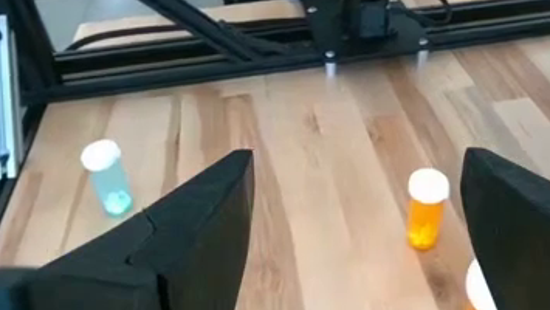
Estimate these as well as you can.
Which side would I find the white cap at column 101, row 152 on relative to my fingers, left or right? Pretty sure it's left.
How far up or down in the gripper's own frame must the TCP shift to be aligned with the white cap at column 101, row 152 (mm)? It's 128 mm down in the gripper's frame.
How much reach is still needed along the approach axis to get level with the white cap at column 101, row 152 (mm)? That'd be 242 mm.
